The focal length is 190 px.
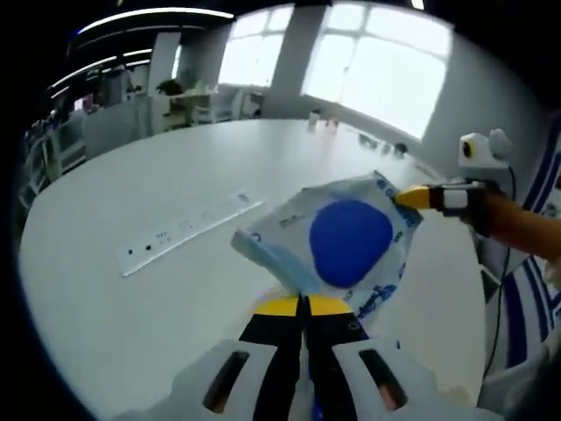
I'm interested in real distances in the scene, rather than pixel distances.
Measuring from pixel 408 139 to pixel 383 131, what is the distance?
0.309 metres

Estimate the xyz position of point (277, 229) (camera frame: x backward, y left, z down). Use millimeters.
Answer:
(-143, 15, 10)

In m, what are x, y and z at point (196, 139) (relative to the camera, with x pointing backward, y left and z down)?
(-0.548, 0.355, -0.272)

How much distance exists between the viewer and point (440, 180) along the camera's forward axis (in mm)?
1062

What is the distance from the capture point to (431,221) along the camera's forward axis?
0.483 metres

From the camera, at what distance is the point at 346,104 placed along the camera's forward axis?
1992 millimetres

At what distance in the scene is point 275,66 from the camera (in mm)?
2220

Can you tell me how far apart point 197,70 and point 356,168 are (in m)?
5.352

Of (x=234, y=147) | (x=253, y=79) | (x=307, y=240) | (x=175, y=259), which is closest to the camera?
(x=307, y=240)

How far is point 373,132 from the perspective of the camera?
193.6 cm

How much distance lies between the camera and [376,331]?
19.3cm

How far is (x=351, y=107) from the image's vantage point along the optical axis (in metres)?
1.968

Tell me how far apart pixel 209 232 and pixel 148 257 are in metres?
0.105

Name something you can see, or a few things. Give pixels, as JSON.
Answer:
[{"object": "white table", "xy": [131, 175]}, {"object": "clear plastic bag", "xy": [351, 240]}]

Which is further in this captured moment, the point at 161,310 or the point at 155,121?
the point at 155,121

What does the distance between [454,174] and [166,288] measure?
2356mm

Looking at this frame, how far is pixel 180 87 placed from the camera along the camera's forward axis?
195.4cm

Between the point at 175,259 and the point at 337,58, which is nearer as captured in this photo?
the point at 175,259
